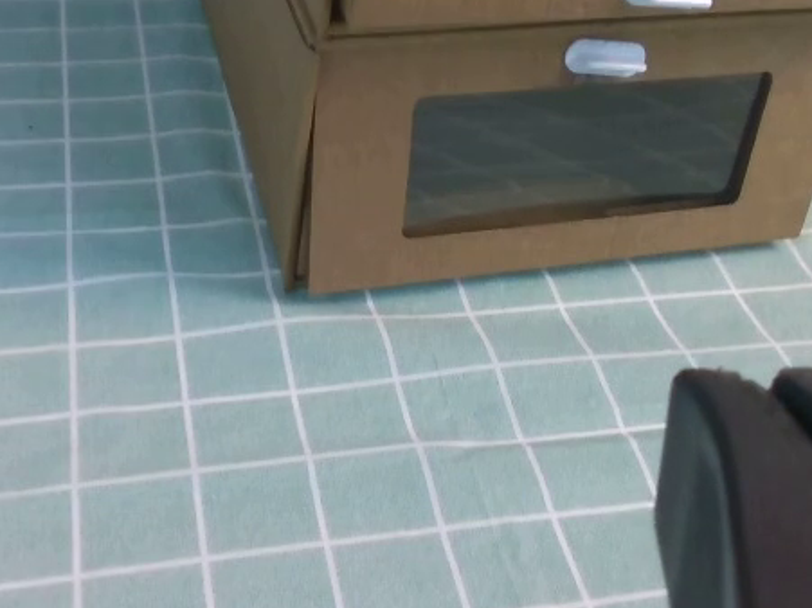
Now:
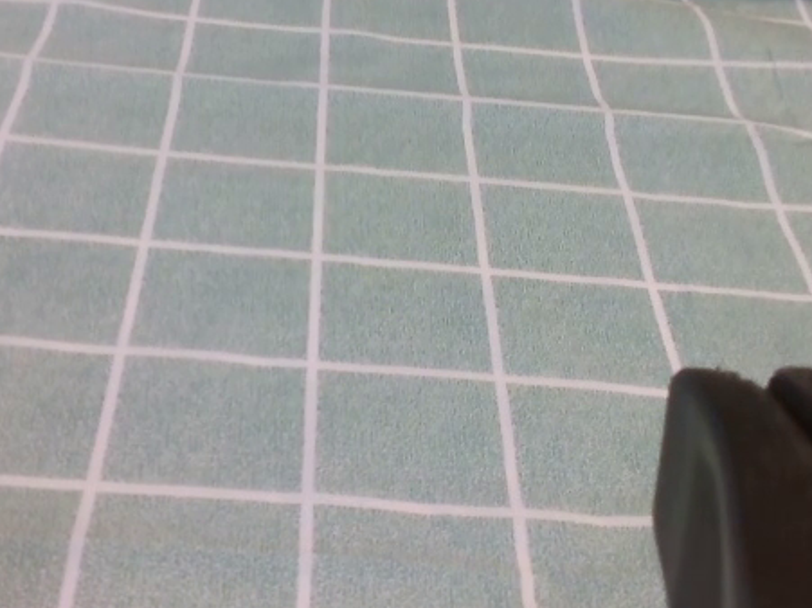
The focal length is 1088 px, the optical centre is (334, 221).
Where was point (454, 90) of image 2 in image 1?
[185, 462]
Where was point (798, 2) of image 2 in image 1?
[461, 293]
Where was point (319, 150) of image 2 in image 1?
[75, 557]
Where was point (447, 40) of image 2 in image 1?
[178, 399]
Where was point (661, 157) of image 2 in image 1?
[353, 496]
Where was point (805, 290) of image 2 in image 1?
out of view
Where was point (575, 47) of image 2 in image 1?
[284, 384]
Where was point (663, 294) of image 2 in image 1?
out of view
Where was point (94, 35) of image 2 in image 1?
out of view
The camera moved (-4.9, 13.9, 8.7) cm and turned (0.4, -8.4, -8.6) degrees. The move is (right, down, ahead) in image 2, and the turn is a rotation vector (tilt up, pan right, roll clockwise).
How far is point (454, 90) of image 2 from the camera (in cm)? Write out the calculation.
In image 1: (185, 462)
Lens distortion: small
Corrected for the turn = (185, 462) rotated by (-0.4, 8.4, 8.6) degrees = (310, 454)
Shift in y = 454 − 90 = 364 px
Pixels from centre = 454 − 221 = 233 px
Depth = (focal length × move down − pixels from centre × move ahead) / shift = (1088 × 13.9 − 233 × 8.7) / 364 = (15123.2 − 2027.1) / 364 = 13096.1 / 364 = 36.0 cm
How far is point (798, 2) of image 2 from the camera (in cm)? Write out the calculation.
In image 1: (461, 293)
Lens distortion: small
Corrected for the turn = (461, 293) rotated by (-0.4, 8.4, 8.6) degrees = (613, 334)
Shift in y = 334 − 2 = 332 px
Pixels from centre = 334 − 221 = 113 px
Depth = (focal length × move down − pixels from centre × move ahead) / shift = (1088 × 13.9 − 113 × 8.7) / 332 = (15123.2 − 983.1) / 332 = 14140.1 / 332 = 42.6 cm
